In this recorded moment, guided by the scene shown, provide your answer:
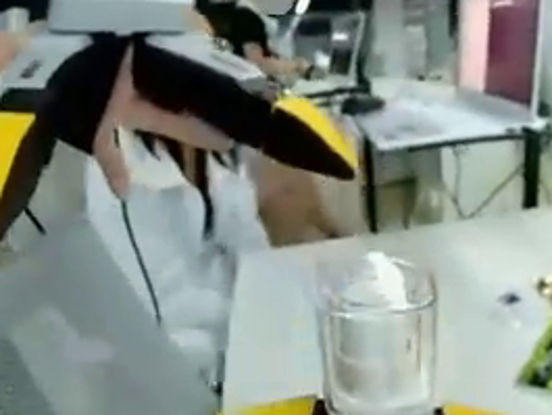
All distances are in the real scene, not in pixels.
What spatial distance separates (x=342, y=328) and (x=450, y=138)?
55.5 cm

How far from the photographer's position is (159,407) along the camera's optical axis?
281 mm

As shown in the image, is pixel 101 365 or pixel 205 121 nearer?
pixel 205 121

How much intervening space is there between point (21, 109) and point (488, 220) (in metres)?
0.597

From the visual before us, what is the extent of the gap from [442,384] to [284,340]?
15.1 cm

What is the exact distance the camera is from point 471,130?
1.936ft

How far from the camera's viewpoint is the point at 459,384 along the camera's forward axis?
294mm

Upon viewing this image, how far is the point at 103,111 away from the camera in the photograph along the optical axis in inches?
9.28

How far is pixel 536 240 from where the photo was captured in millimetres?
492

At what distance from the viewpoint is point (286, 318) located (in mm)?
432

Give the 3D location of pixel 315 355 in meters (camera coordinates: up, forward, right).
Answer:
(-0.128, 0.366, 0.030)

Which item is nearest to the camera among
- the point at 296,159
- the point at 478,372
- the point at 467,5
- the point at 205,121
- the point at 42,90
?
the point at 42,90

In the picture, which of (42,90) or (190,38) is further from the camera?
(190,38)

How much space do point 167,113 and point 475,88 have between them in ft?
2.290

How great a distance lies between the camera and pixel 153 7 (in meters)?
0.203

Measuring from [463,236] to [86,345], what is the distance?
1.548ft

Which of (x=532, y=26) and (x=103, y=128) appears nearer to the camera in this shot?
(x=103, y=128)

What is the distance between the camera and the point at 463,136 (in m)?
0.576

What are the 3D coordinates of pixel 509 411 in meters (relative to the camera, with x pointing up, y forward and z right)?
(-0.147, 0.253, 0.155)

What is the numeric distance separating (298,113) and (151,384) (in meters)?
0.212

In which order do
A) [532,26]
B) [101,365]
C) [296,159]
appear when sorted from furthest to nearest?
[532,26], [101,365], [296,159]

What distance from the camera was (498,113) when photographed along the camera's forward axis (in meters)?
0.634

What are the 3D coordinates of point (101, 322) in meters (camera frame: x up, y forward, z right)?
(-0.075, 0.274, -0.121)
